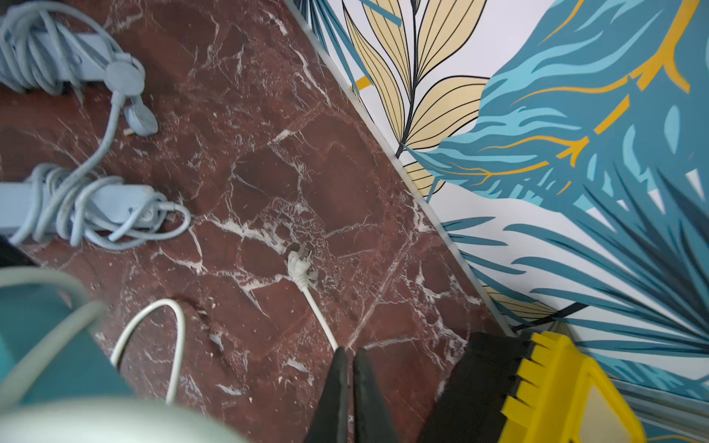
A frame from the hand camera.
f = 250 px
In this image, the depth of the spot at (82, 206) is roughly 0.243 m.
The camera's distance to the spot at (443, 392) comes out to 0.427 m.
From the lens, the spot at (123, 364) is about 0.287 m away.
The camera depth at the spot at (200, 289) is 0.331 m.
